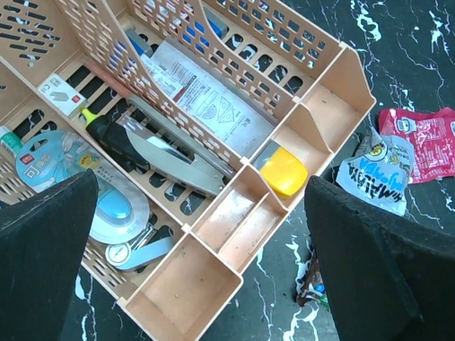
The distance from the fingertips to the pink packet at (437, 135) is 37.8 centimetres.
